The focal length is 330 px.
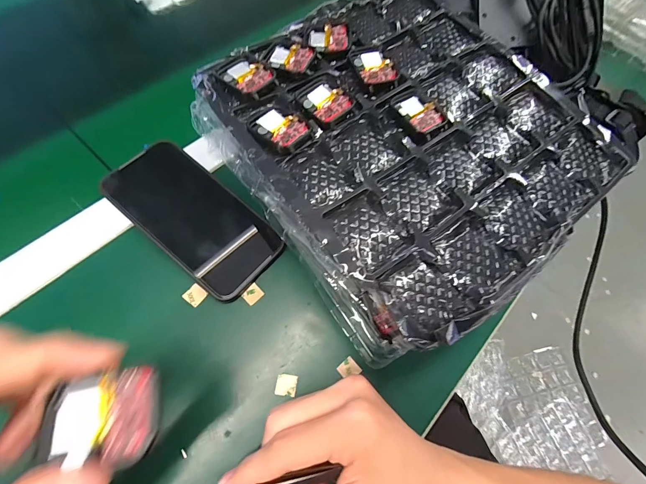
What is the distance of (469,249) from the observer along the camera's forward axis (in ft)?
0.724

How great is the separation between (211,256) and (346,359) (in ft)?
0.472

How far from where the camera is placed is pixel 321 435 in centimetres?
18.0

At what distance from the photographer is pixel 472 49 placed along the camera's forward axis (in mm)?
297

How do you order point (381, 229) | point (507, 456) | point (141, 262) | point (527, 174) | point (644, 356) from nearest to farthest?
1. point (381, 229)
2. point (527, 174)
3. point (141, 262)
4. point (507, 456)
5. point (644, 356)

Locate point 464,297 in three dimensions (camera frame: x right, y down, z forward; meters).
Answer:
(0.092, 0.036, 0.207)

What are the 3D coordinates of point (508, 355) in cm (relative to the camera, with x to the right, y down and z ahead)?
(57.3, 35.1, 98.5)

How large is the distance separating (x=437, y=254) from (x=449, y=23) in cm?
25.0

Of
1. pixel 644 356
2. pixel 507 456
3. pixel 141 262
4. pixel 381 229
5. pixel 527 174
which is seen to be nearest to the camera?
pixel 381 229

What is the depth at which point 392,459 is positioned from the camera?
17.8cm

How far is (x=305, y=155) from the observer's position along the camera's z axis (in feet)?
0.823

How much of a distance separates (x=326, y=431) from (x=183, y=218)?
20.5 cm

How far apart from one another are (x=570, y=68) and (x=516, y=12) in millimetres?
101

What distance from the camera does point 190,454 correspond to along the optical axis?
0.777ft

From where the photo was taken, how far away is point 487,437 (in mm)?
852

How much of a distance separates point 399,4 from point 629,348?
136.2 cm

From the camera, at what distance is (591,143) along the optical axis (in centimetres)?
27.0

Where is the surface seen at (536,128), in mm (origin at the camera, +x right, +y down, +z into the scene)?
(187, -99, 275)

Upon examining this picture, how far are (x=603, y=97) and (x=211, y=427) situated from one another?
0.583m

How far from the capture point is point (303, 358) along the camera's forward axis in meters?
0.269

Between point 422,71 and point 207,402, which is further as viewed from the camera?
point 422,71

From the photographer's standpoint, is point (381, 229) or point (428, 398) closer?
point (381, 229)

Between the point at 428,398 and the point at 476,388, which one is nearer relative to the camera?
the point at 428,398
